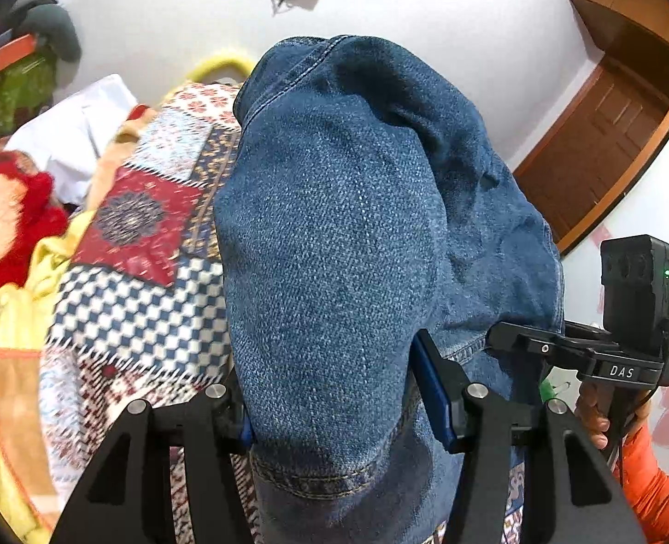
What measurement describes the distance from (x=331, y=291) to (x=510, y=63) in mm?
1927

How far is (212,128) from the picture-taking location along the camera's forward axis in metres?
0.452

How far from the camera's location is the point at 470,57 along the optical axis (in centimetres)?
109.1

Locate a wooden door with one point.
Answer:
(608,142)

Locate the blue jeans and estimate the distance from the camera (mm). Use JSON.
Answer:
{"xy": [346, 225], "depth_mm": 63}

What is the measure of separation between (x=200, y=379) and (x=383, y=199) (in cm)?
29.0

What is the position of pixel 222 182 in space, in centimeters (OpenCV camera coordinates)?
(-18.3, -14.3, 42.0)

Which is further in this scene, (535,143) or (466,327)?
(535,143)

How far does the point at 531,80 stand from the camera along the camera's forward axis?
3.898ft

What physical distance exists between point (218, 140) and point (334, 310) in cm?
51.0

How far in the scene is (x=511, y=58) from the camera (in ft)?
3.512

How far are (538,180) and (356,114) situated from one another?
225.7cm

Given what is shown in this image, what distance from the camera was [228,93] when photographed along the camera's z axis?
0.504 metres

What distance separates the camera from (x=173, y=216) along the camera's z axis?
0.336m

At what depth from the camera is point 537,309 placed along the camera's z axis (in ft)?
0.461

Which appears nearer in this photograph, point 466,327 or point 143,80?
point 466,327

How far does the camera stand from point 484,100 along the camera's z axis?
1.335 meters

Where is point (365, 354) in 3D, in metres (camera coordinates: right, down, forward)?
(0.007, 0.019, 0.062)

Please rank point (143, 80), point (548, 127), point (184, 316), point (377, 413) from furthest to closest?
point (548, 127) → point (143, 80) → point (184, 316) → point (377, 413)
